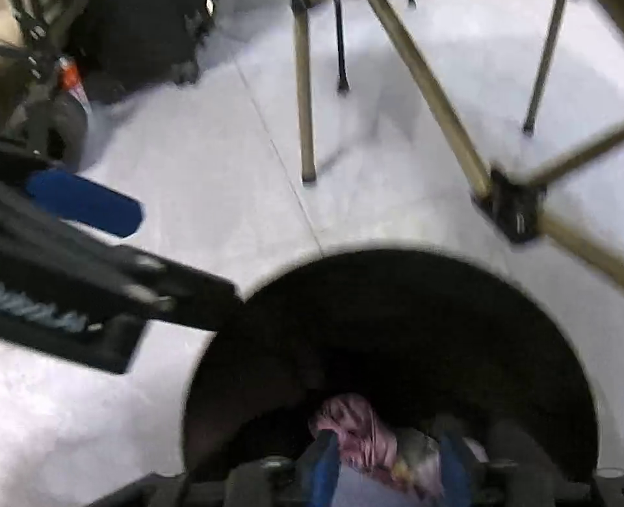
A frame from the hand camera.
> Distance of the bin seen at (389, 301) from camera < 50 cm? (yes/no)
Yes.
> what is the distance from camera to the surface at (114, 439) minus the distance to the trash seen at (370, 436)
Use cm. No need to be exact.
12
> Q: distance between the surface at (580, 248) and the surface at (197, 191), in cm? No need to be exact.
65
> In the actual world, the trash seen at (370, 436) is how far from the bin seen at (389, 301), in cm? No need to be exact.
15
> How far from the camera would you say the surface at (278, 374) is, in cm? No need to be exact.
33
